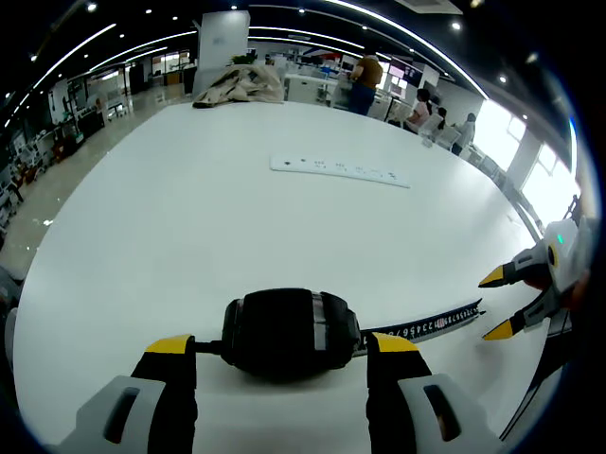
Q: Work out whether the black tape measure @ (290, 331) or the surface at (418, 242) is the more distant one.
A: The surface at (418, 242)
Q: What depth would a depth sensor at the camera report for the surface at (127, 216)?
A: 217 millimeters
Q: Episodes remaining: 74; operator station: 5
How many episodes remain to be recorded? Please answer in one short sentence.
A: There are 74 episodes remaining.
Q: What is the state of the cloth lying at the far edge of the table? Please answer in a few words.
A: Crumpled and unfolded
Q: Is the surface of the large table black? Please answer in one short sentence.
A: No, the surface of the table is white.
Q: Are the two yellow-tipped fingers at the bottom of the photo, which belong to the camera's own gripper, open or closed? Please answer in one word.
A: Open
